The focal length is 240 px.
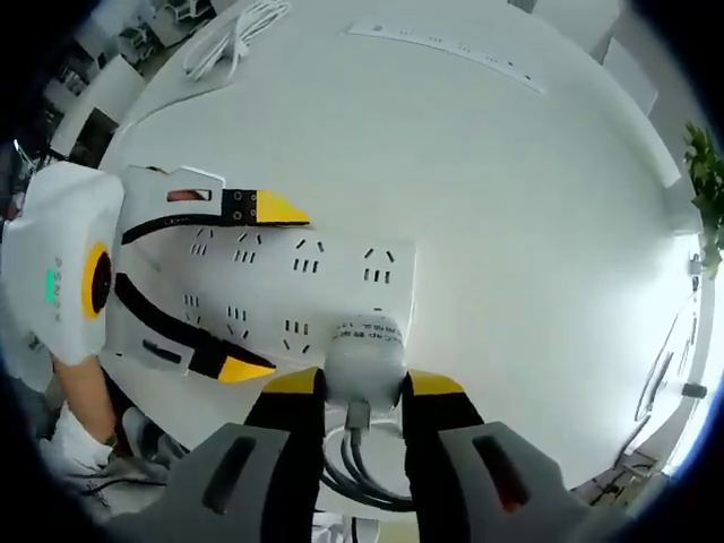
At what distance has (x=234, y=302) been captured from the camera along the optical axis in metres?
0.16

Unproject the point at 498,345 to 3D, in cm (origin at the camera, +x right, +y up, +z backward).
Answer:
(11.1, -5.8, -16.9)

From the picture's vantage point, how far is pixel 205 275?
0.515 ft

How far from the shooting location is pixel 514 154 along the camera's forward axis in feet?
0.60

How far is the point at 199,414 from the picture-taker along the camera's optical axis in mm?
164

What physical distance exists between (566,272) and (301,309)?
243mm

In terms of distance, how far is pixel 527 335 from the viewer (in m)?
0.17

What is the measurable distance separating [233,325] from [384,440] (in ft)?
0.50

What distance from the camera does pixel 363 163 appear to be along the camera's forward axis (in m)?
0.18

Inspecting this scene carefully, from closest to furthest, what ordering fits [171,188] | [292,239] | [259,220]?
1. [171,188]
2. [259,220]
3. [292,239]

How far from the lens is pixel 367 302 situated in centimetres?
15.4

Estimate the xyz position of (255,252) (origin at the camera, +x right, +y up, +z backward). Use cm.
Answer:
(-7.8, 1.6, -16.2)

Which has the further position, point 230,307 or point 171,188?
point 230,307

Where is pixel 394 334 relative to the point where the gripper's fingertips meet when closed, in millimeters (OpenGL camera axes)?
(6, 22, -2)

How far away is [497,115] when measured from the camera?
0.621 feet

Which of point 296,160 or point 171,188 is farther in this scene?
point 296,160

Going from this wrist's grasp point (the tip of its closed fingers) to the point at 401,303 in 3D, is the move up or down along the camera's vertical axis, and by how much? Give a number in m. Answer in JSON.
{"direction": "up", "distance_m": 0.036}

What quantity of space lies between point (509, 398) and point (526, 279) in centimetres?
10.7

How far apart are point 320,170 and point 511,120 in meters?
0.22

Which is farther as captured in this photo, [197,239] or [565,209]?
[565,209]

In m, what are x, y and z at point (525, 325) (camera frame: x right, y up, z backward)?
(0.140, -0.044, -0.170)

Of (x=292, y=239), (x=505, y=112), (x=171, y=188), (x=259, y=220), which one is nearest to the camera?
(x=171, y=188)

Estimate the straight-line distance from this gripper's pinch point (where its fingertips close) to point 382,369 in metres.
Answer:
0.03

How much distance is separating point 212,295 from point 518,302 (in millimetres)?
248

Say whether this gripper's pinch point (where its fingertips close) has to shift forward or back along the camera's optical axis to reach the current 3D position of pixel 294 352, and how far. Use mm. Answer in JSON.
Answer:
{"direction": "forward", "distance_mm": 32}

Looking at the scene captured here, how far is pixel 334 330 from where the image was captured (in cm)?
15.3

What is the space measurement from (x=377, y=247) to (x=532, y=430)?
0.793ft
